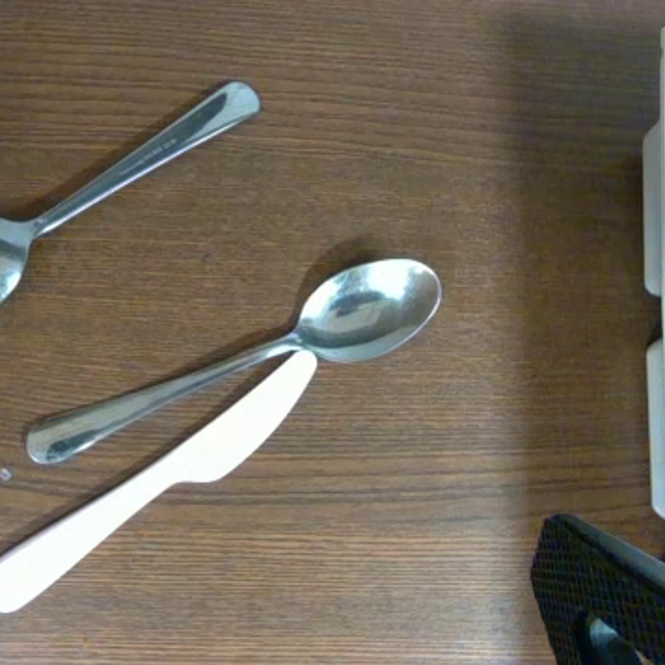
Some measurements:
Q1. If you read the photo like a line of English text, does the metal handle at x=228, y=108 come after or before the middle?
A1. Before.

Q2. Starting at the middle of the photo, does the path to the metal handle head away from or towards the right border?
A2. Away from.

